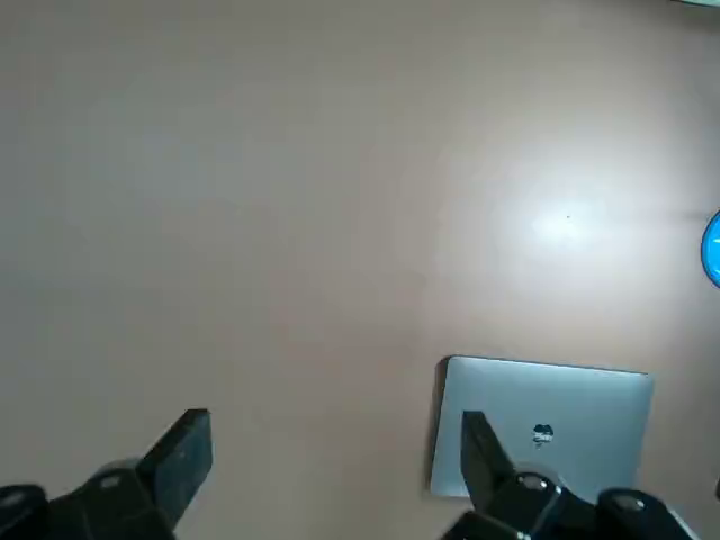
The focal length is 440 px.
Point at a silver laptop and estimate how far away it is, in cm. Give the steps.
Position in the image: (568, 421)
Opposite edges: (439, 424), (642, 443)
Size in the image = sqrt((642 - 439)**2 + (443 - 424)**2) = 204 px
Real size ~ 30.0 cm
Depth = focal length * real size / size in the image = 440 * 30.0 / 204 = 64.7 cm
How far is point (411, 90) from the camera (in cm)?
57.3
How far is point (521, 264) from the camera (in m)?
0.605
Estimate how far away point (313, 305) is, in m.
0.603
